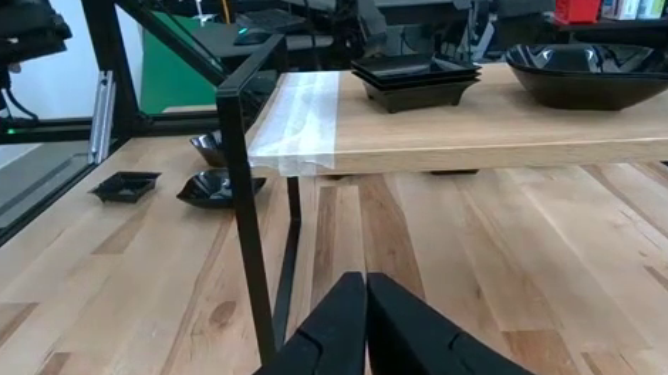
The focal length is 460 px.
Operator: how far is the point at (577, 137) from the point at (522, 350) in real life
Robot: about 0.148 m
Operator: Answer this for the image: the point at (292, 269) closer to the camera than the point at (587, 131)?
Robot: no
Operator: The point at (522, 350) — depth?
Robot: about 0.298 m
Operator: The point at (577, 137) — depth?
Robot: about 0.228 m
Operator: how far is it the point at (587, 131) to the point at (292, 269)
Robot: about 0.247 m
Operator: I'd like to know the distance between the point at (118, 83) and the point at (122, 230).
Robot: about 0.338 m
